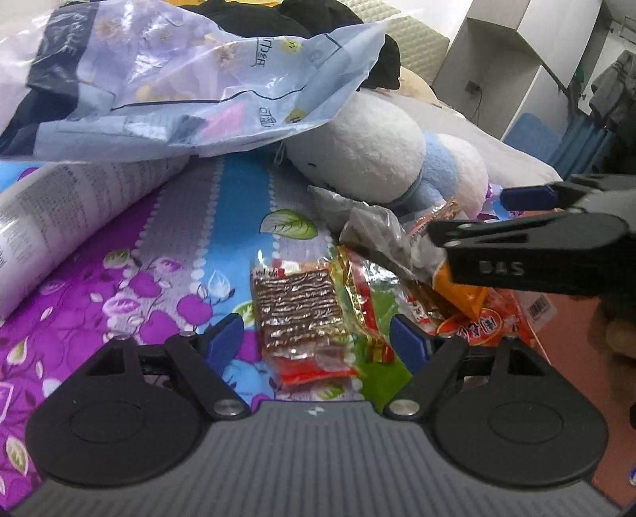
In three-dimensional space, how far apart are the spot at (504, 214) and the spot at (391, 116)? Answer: approximately 337 mm
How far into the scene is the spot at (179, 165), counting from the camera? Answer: approximately 219 mm
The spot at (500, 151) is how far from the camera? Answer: approximately 707 mm
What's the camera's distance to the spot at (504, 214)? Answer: approximately 444 mm
